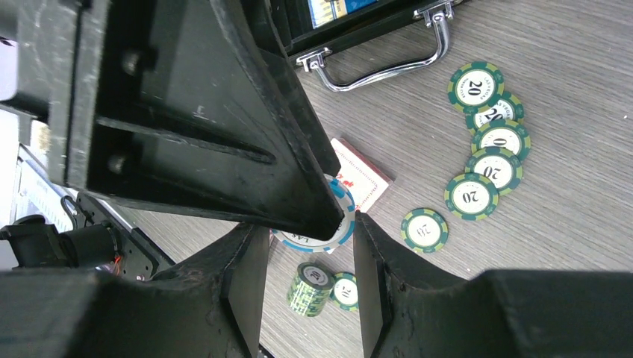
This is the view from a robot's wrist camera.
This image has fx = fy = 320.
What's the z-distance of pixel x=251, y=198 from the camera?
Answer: Maybe 0.112 m.
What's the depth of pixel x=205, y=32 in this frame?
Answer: That's 0.090 m.
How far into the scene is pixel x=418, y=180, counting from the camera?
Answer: That's 0.282 m.
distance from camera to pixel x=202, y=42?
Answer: I'd say 0.091 m.
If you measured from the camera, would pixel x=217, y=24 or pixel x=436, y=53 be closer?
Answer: Pixel x=217, y=24.
